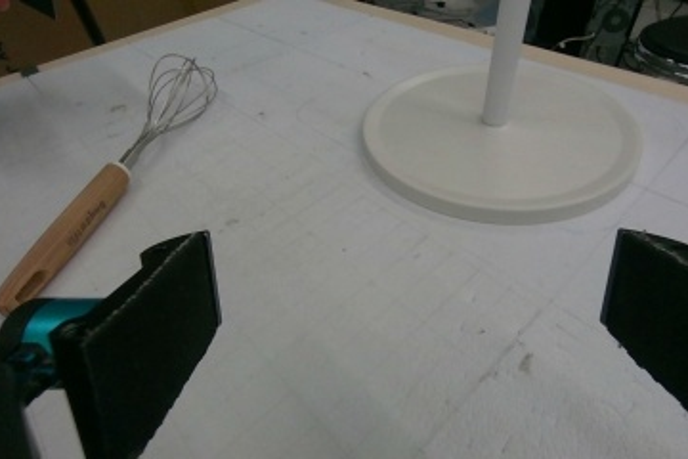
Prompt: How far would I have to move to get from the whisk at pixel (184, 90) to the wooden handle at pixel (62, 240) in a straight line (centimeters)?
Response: They're about 23.4 cm apart.

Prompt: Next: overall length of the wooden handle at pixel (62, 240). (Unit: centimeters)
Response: I'd say 12.1 cm.

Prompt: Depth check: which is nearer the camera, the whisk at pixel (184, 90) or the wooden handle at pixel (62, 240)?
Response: The wooden handle, by the look of it.

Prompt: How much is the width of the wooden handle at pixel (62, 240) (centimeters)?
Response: Probably around 2.3 cm.

